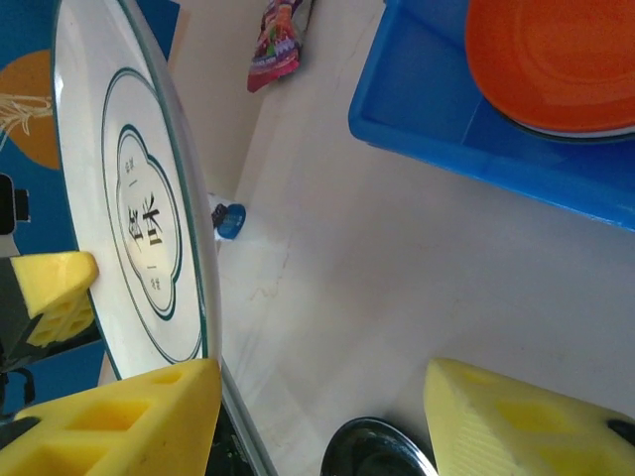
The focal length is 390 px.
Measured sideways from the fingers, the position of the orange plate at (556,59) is 12 cm to the right.
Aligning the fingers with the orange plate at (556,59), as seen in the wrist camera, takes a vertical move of 6 cm up.
